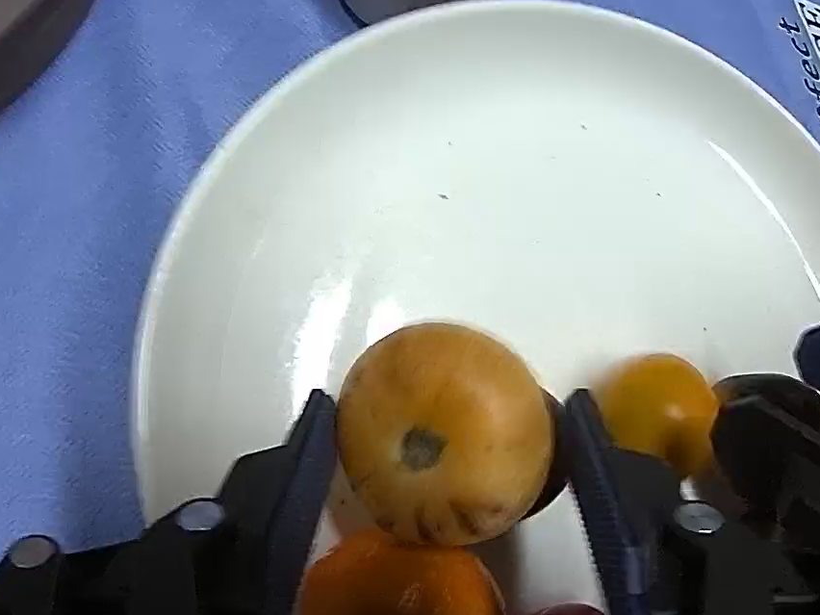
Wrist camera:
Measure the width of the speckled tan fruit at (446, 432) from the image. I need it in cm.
4.3
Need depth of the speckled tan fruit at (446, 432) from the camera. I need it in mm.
106
